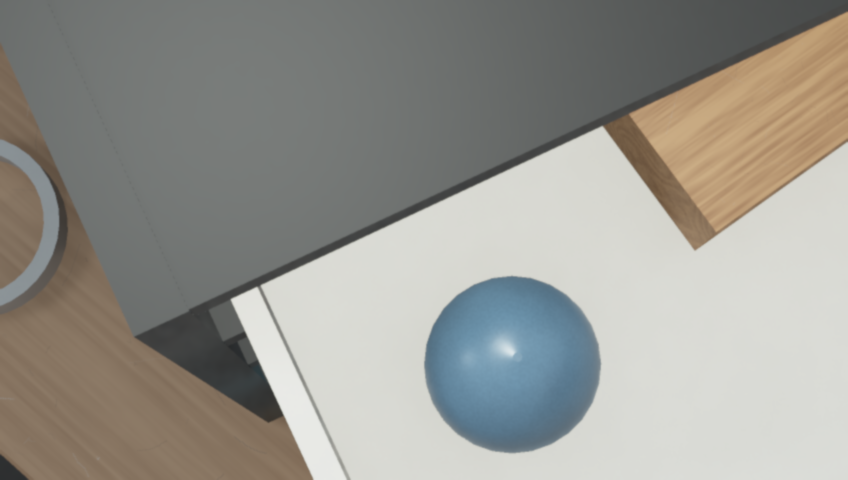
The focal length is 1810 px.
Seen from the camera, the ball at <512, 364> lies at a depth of 50.4 centimetres.
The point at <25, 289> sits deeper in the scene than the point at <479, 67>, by 42.9 centimetres.
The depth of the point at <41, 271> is 91.2 centimetres.
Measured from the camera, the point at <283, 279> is 55.9 centimetres away.
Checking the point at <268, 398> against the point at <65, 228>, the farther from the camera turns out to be the point at <65, 228>.
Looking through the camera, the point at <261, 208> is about 47.5 centimetres away.
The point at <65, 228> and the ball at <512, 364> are 47.9 centimetres apart.
